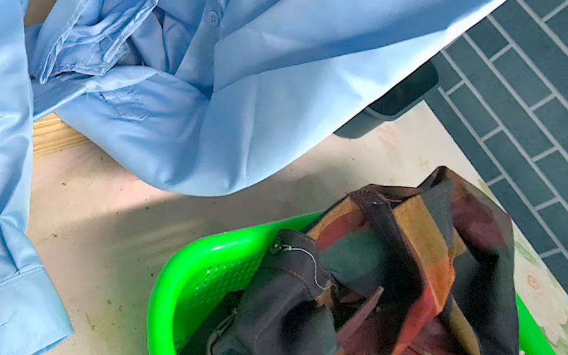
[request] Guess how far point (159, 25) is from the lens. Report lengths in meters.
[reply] 0.351 metres
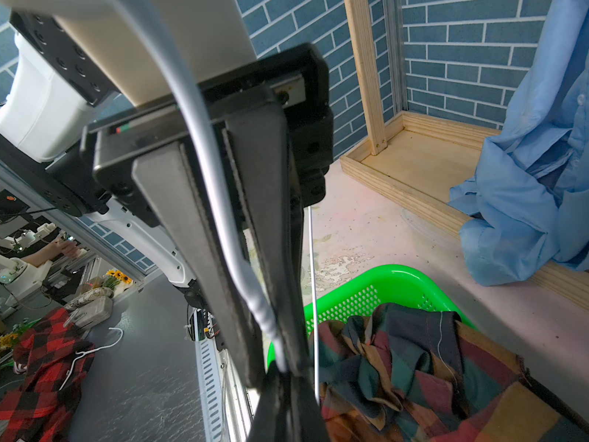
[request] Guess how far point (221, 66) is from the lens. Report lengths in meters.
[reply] 0.091 metres
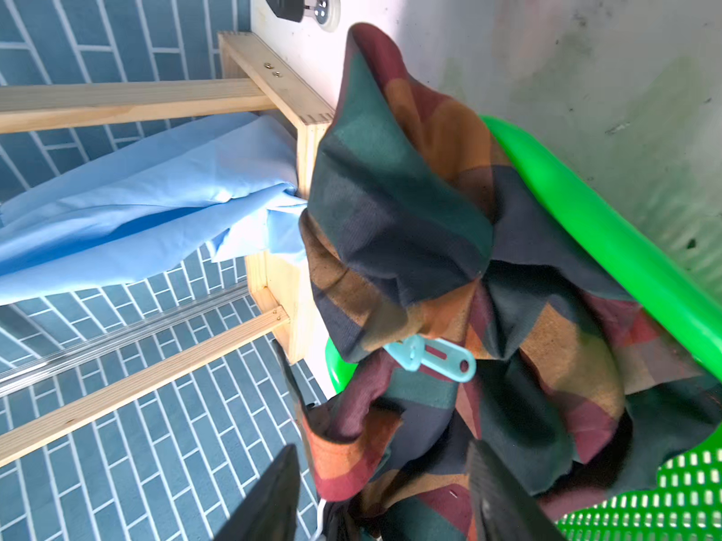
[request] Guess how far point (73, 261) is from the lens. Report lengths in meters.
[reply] 0.252 metres
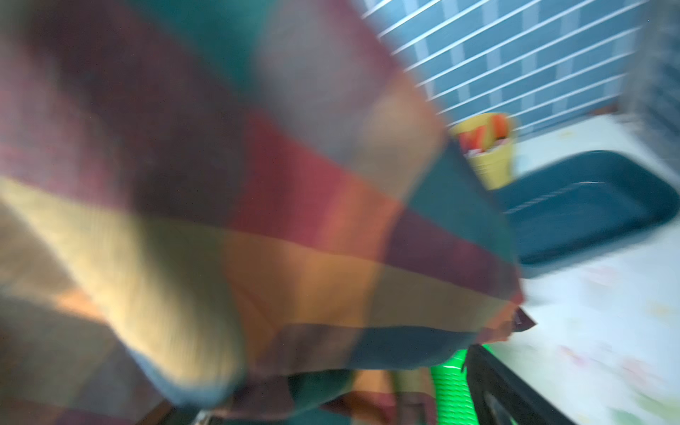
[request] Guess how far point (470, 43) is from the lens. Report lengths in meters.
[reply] 0.493 metres
